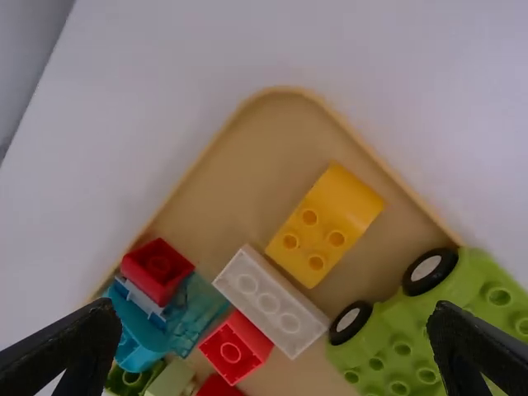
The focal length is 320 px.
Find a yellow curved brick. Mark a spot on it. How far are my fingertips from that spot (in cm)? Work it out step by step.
Where the fingertips would meet: at (272, 318), depth ~ 9.5 cm
Yellow curved brick: at (326, 224), depth ~ 15.0 cm
Forward = object depth - fingertip depth = 15.0 - 9.5 = 5.5 cm
Right of the fingertips ~ 2.5 cm
Down from the fingertips ~ -2.3 cm
Straight-line distance = sqrt(forward**2 + right**2 + down**2) = sqrt(5.5**2 + 2.5**2 + (-2.3)**2) = 6.5 cm
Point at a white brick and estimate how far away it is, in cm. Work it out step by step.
Position in the image: (271, 300)
Opposite edges: (229, 262), (313, 343)
Size in the image = sqrt((313 - 229)**2 + (343 - 262)**2) = 117 px
Real size ~ 6.4 cm
Depth = focal length * real size / size in the image = 320 * 6.4 / 117 = 17.5 cm
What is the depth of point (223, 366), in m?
0.190
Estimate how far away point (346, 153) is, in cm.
16.1
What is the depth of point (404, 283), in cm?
15.0
